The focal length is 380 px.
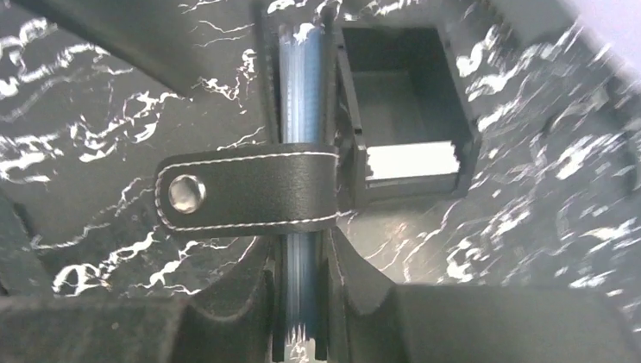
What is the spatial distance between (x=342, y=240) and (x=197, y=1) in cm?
43.0

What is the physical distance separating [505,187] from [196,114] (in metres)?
0.341

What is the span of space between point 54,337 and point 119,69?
44.3 centimetres

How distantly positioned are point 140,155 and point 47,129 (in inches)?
3.88

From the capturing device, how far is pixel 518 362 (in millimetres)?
30

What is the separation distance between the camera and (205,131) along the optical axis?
38.8cm

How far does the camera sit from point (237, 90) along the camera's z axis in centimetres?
41.0

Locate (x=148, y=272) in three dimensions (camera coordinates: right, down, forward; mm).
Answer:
(-156, 82, 333)

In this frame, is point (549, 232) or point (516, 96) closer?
point (549, 232)

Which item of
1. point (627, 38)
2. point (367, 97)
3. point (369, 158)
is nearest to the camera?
point (369, 158)

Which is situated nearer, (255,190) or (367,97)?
(255,190)

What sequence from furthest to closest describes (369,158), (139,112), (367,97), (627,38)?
(627,38), (367,97), (139,112), (369,158)

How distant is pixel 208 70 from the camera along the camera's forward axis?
0.414m

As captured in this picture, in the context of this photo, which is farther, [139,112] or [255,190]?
[139,112]

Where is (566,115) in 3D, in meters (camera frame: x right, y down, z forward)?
(0.292, -0.078, 0.450)

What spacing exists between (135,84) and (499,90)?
1.370ft

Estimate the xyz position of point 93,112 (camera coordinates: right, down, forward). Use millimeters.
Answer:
(-237, -72, 381)

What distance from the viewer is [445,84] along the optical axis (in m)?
0.380

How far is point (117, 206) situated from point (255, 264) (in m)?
0.306

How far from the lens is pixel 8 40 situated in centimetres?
39.8

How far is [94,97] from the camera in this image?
1.269 feet

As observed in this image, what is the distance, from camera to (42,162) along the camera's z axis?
0.356 metres

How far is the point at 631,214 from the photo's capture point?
41.4 cm
